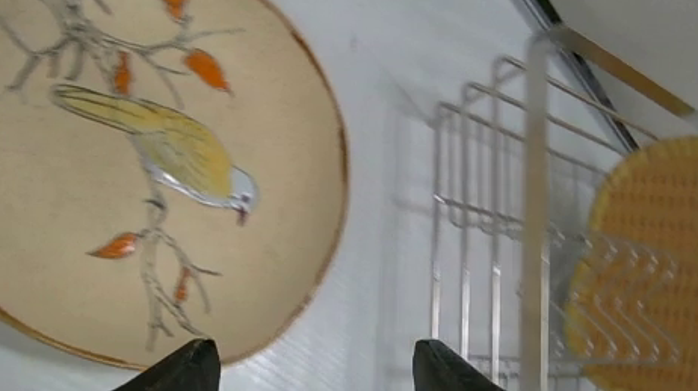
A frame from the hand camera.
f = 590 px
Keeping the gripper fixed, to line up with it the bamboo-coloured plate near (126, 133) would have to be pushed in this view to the right.
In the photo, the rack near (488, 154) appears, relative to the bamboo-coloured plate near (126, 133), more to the right.
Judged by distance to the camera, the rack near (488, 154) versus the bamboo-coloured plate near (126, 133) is farther.
